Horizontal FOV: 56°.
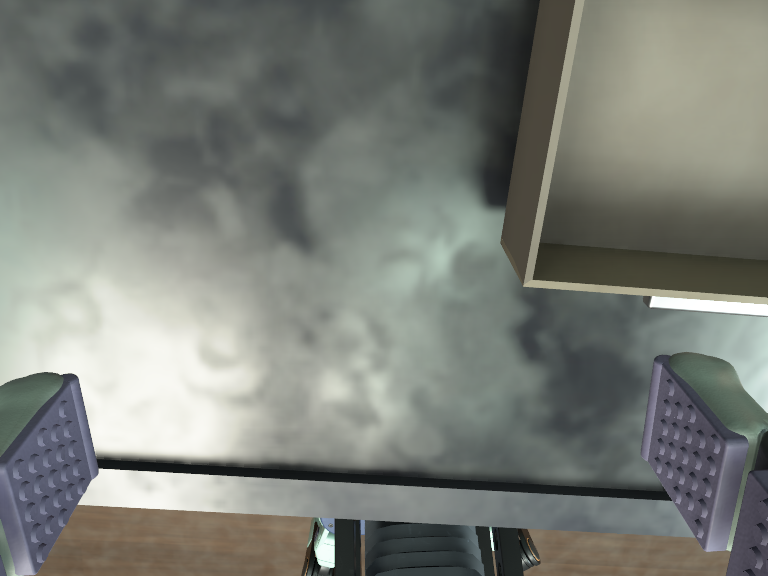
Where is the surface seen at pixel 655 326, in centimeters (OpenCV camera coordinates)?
(14.0, 2.0, 36.8)

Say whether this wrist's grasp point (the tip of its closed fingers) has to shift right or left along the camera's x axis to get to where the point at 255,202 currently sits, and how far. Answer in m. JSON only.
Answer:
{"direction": "left", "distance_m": 0.058}

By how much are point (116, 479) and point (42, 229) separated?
0.140m

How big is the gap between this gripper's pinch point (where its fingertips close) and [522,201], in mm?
170

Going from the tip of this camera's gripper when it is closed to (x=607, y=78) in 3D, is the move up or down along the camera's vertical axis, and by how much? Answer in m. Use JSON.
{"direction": "up", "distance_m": 0.109}

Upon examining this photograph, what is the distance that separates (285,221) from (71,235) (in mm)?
102

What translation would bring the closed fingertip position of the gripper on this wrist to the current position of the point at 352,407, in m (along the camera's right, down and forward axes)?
(-0.014, 0.040, 0.244)

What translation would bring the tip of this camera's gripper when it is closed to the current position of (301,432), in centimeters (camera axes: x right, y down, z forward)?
(-4.2, 5.4, 25.0)

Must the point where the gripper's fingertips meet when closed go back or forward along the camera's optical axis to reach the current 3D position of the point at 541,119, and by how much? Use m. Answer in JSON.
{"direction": "forward", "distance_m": 0.129}

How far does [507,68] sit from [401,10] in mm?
53

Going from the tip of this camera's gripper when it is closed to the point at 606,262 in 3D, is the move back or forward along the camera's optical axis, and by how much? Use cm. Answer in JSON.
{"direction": "forward", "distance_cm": 16.3}

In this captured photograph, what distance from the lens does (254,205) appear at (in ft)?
1.106

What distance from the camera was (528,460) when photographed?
1.309 feet

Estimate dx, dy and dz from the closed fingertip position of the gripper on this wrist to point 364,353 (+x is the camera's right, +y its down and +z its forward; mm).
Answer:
(-7, 10, 232)

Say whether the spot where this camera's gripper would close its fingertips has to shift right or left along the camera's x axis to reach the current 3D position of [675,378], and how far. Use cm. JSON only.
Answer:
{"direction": "right", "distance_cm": 5.4}

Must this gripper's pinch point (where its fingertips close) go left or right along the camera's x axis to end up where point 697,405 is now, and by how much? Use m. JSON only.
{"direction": "right", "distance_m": 0.054}

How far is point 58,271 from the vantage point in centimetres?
34.7

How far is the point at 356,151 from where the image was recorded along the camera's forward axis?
0.328 m

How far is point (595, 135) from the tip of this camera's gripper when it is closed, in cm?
20.5

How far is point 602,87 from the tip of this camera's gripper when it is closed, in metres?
0.208
